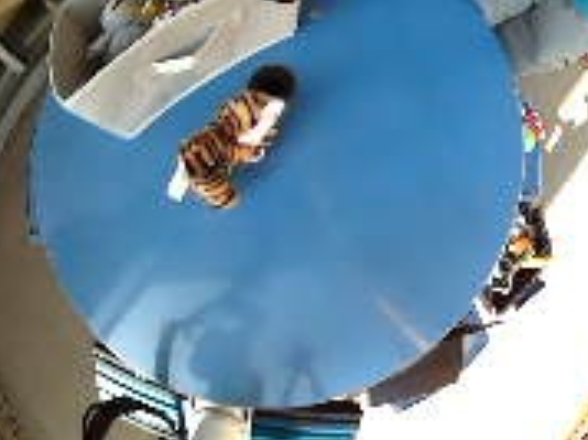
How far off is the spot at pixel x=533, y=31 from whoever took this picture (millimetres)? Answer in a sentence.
Along the camera's viewing axis, the spot at pixel x=533, y=31 is 288 millimetres out.
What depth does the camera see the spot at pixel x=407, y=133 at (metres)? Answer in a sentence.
The distance between the lens and the spot at pixel x=407, y=133 is 0.37 metres.
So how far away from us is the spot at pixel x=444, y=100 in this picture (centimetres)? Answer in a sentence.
Measured from the camera, the spot at pixel x=444, y=100 is 37 centimetres away.
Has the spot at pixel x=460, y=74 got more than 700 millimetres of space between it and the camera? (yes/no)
No.
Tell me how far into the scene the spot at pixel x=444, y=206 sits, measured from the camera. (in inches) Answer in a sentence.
The spot at pixel x=444, y=206 appears at a camera distance of 15 inches.
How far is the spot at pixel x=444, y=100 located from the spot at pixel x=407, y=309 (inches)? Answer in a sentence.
A straight line from the spot at pixel x=444, y=100 to the spot at pixel x=407, y=309 would be 15 inches long.
